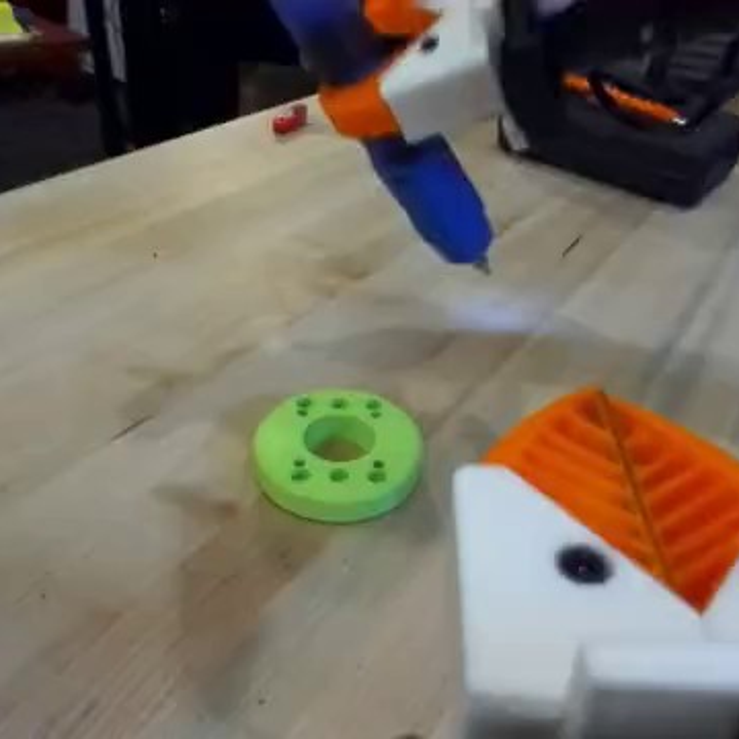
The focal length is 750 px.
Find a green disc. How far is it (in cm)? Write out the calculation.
Pixel: (337, 440)
Edges: (253, 455), (421, 455)
Apparent size = 421 − 253 = 168 px
Real size ≈ 8.7 cm
Depth = focal length × real size / apparent size = 750 × 8.7 / 168 = 38.8 cm
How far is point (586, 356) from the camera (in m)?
0.523
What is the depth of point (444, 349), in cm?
51.3
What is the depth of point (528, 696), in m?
0.093
